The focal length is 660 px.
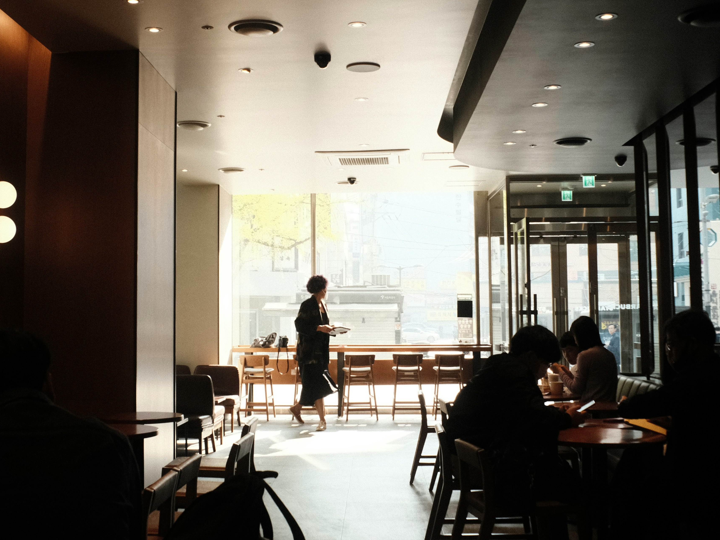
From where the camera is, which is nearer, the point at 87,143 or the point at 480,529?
the point at 480,529

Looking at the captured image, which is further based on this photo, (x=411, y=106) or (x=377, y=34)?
(x=411, y=106)

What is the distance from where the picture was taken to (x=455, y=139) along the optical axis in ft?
21.5

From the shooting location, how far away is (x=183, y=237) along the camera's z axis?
9885mm

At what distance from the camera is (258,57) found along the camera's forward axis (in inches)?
183

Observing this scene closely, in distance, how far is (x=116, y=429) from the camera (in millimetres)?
3324

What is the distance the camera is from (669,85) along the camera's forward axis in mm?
4399

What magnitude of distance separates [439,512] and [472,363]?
244 inches

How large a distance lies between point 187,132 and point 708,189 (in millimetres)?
4876

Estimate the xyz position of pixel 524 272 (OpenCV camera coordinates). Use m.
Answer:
(2.27, 0.03, 9.08)

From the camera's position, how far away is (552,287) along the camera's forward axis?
8.86 meters

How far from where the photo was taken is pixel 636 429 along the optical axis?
3.51m

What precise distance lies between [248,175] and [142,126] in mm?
4555

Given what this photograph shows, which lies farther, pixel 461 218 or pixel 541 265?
pixel 461 218

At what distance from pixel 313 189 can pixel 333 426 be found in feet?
12.1

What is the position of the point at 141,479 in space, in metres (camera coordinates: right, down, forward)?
(-0.66, 0.63, 1.99)

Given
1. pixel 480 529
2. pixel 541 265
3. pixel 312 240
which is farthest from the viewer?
pixel 312 240

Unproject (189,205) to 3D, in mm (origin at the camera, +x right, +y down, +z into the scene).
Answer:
(-2545, -954, 9868)

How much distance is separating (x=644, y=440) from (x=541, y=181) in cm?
634

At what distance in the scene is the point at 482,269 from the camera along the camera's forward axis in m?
10.8

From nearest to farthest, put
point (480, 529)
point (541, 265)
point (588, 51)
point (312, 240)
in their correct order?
point (480, 529), point (588, 51), point (541, 265), point (312, 240)

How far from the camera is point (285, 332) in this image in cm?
1075

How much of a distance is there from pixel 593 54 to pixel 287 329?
25.4ft
